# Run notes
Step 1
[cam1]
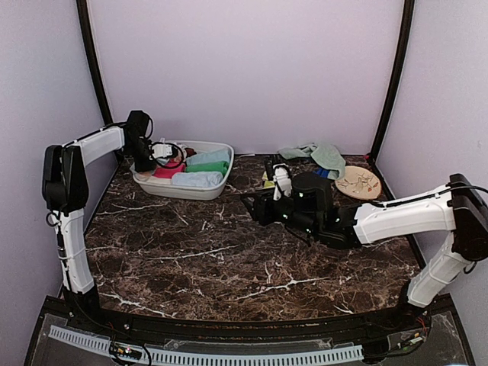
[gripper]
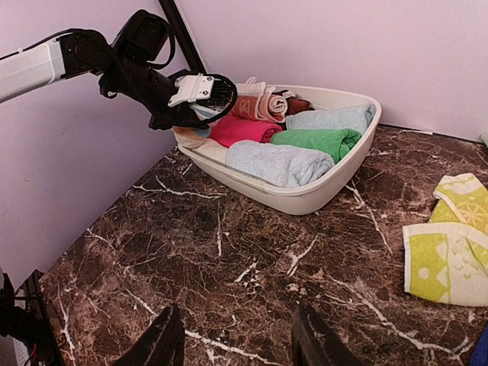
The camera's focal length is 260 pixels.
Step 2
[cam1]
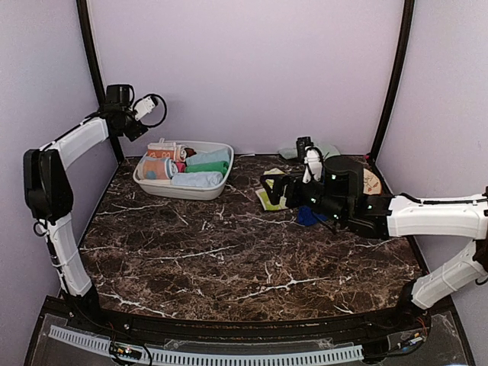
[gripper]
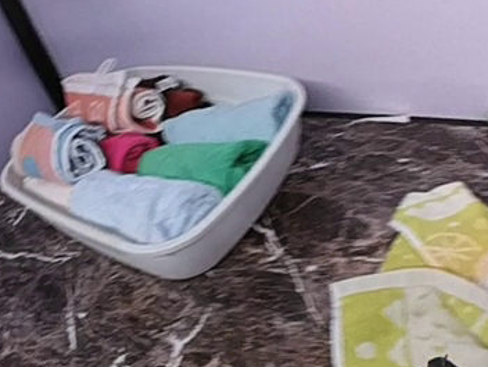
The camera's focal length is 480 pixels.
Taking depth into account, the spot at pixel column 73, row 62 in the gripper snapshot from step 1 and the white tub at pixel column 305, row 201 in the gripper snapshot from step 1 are 35.9 centimetres apart.
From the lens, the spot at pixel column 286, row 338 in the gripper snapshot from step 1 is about 25.5 centimetres away.
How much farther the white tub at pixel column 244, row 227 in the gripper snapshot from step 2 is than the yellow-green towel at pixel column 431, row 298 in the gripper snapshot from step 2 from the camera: 11.7 centimetres.
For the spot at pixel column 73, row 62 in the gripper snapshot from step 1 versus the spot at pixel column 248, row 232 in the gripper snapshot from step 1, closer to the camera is the spot at pixel column 73, row 62 in the gripper snapshot from step 1.
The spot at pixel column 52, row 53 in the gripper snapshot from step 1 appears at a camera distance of 24.8 centimetres.
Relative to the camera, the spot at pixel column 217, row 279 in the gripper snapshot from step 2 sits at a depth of 45.2 centimetres.
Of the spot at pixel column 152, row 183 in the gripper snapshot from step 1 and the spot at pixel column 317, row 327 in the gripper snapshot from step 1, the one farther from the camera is the spot at pixel column 152, row 183 in the gripper snapshot from step 1.
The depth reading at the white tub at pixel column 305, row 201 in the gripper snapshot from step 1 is 33.4 centimetres.
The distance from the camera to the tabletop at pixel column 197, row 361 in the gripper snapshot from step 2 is 39.0 centimetres.
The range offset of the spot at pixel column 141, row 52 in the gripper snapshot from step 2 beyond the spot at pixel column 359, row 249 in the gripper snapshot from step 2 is 26.8 centimetres.
